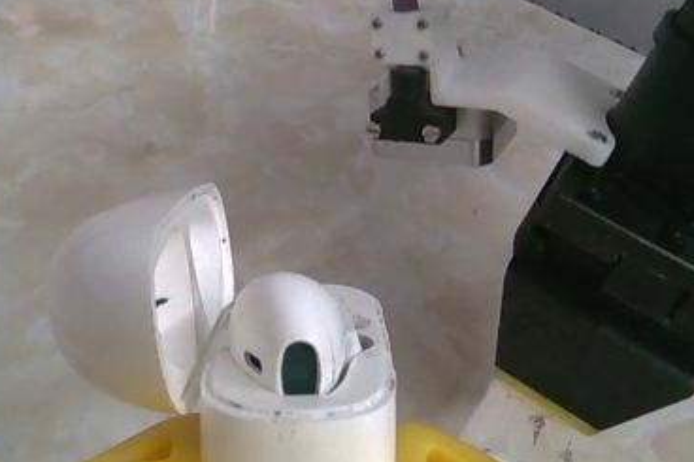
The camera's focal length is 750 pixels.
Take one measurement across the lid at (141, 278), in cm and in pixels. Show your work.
Physical size ≈ 2.2 cm
Edge pixels: (141, 200), (141, 406)
Size in pixels = 406 - 200 = 206 px
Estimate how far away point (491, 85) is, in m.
0.21
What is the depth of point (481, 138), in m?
0.22
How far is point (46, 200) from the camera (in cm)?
34.8
